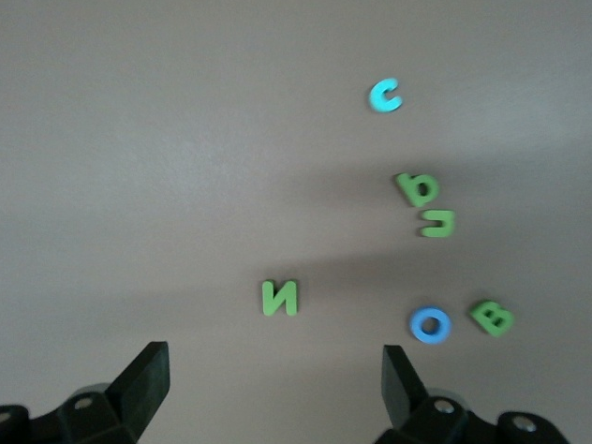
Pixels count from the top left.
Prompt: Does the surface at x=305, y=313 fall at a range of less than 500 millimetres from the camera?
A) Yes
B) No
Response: A) Yes

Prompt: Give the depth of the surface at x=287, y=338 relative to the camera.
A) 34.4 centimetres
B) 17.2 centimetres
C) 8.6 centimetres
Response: A) 34.4 centimetres

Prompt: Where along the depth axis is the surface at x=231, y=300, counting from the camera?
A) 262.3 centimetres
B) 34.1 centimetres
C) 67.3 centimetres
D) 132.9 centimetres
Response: B) 34.1 centimetres

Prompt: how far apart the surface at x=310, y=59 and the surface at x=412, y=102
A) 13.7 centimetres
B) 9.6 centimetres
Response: B) 9.6 centimetres

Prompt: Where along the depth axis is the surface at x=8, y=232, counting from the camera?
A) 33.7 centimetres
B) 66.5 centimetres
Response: A) 33.7 centimetres

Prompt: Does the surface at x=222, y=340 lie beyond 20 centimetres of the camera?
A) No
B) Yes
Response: B) Yes

